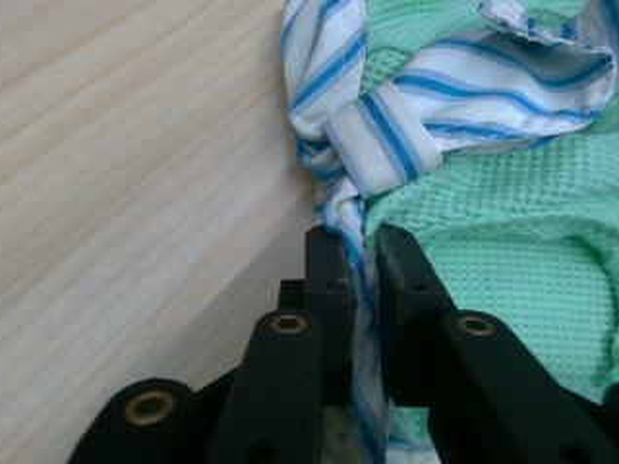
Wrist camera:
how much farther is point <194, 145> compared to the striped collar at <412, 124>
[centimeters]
2.5
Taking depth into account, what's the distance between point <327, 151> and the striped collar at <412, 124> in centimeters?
2.1
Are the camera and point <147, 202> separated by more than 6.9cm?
Yes.
